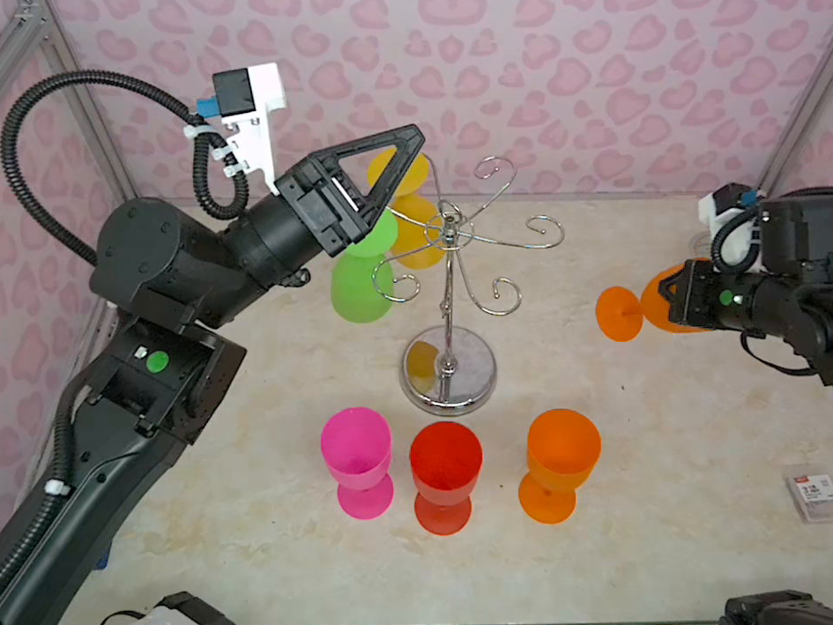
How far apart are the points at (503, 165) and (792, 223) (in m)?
0.680
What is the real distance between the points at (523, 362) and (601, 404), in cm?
12.8
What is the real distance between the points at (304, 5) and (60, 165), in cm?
46.3
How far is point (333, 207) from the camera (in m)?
0.438
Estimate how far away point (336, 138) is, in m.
1.163
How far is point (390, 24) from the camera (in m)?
1.002
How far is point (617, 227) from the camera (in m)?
1.190
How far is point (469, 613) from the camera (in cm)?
79.2
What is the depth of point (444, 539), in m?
0.852
